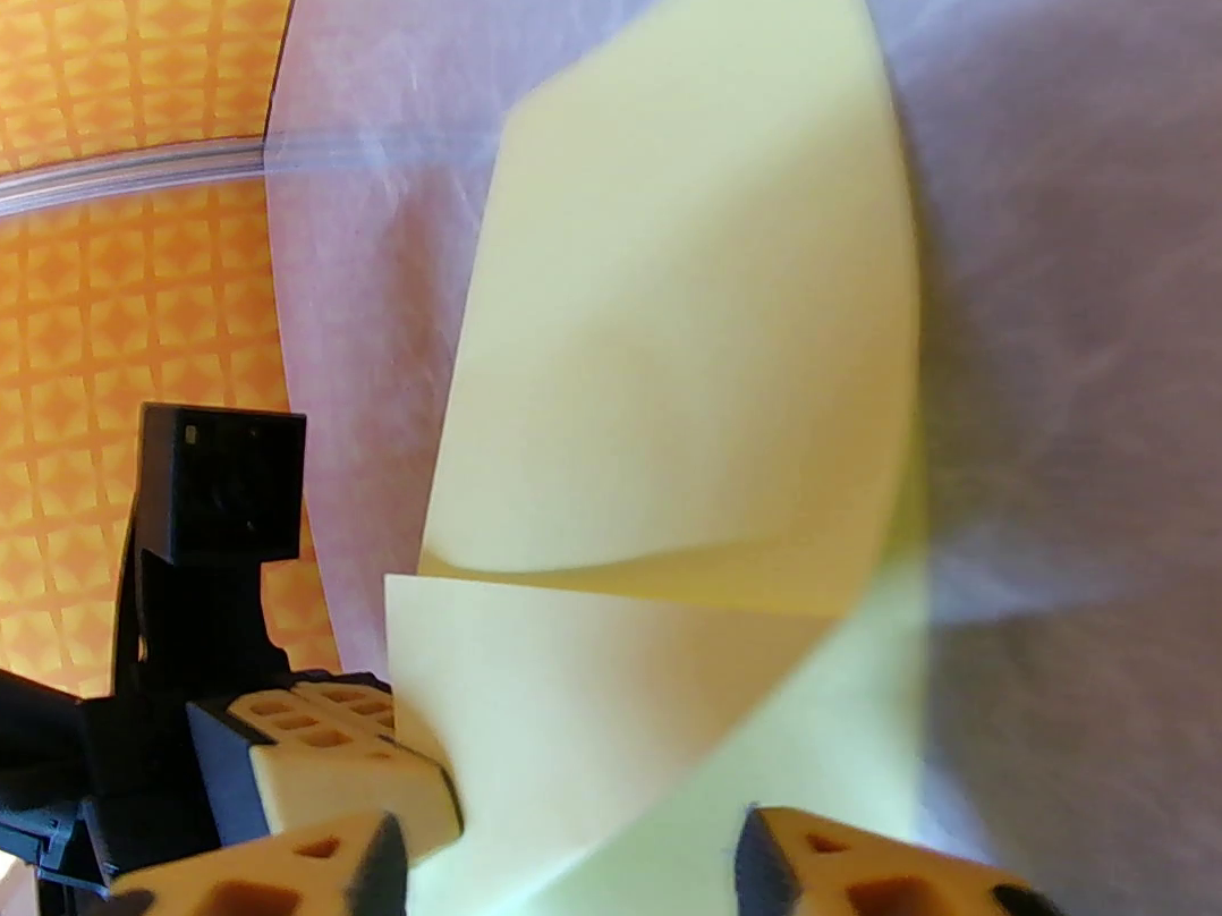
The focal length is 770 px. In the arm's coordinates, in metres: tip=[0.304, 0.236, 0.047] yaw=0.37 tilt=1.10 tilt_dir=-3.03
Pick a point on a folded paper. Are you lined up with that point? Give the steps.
Folded paper: at (682, 331)
Where the gripper would land, going straight down: (802, 723)
Error right in the picture ~ -0.033 m
Error up in the picture ~ 0.057 m
Picture right, in the arm's axes = (cos(yaw), sin(yaw)) = (cos(0.37), sin(0.37)) = (0.932, 0.362)
Picture up, in the arm's axes = (-sin(yaw), cos(yaw)) = (-0.362, 0.932)
Move = error right * picture right + error up * picture up = -0.033 * (0.932, 0.362) + 0.057 * (-0.362, 0.932) = (-0.051, 0.041) m
Goal = tip + move = (0.304, 0.236) + (-0.051, 0.041) = (0.253, 0.277) m
Distance to move = sqrt((-0.051)**2 + 0.041**2) = 0.065 m
Lined up (within 0.02 m)? 0.065 >= 0.02, so no
